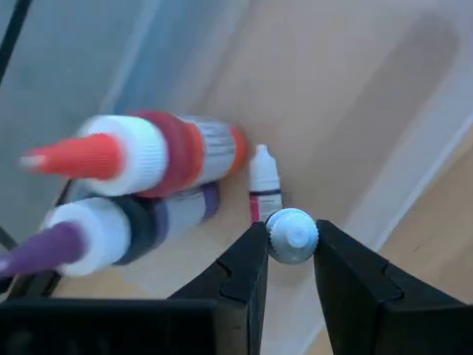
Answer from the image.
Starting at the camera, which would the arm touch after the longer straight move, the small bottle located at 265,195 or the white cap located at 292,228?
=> the small bottle
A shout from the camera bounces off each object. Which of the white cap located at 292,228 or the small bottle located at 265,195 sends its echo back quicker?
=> the white cap
